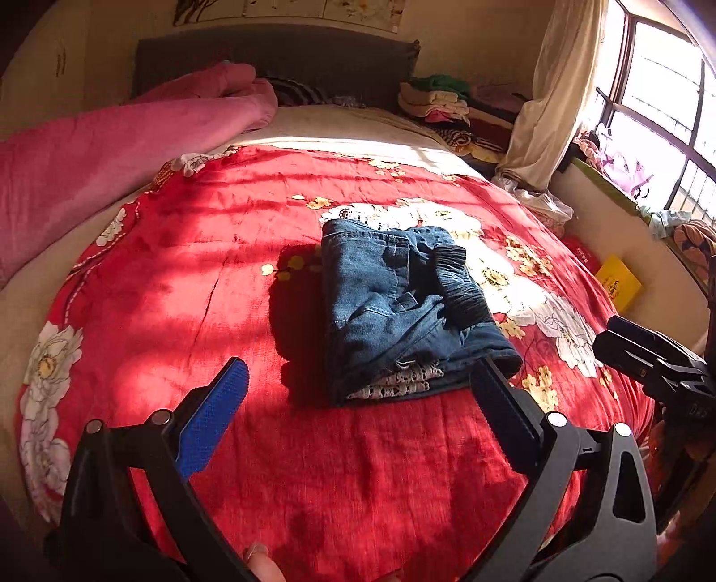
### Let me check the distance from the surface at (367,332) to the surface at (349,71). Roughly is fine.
78 in

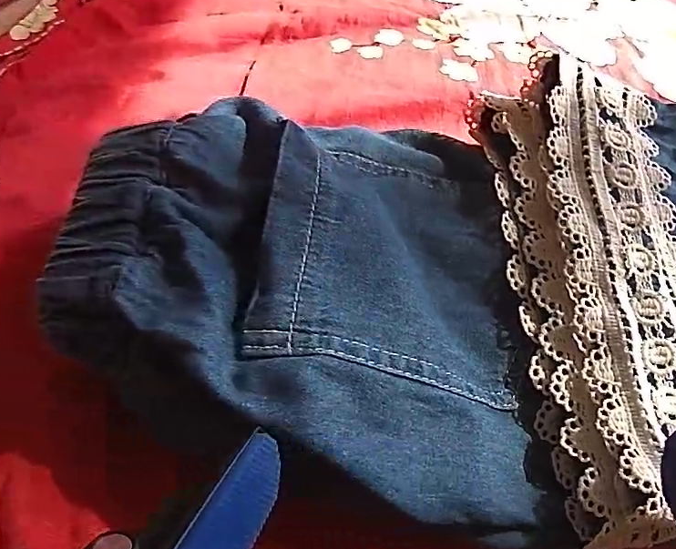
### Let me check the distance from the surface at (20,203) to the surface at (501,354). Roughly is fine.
9 in

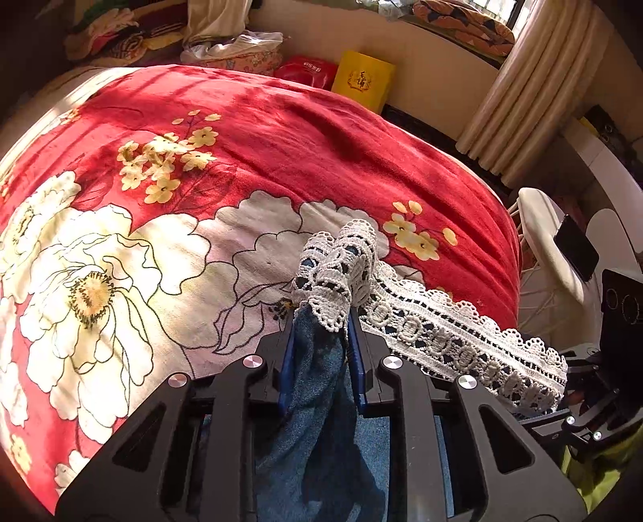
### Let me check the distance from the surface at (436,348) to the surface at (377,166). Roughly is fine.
6 in

